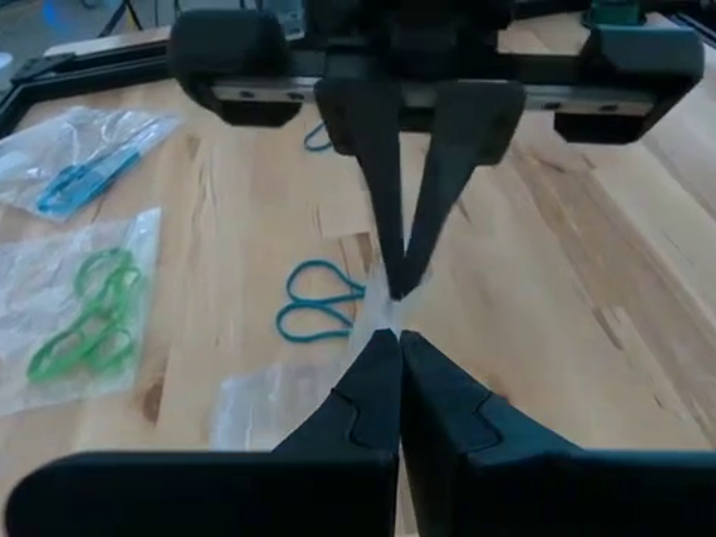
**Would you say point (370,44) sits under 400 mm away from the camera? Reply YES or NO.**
YES

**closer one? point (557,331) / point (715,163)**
Point (557,331) is nearer the lens.

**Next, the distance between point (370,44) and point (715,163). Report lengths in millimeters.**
About 309 mm.

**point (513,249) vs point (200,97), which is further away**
Point (513,249) is the more distant one.

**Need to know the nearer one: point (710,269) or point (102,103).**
Point (710,269), by the look of it.

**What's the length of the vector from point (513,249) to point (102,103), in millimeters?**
480 mm

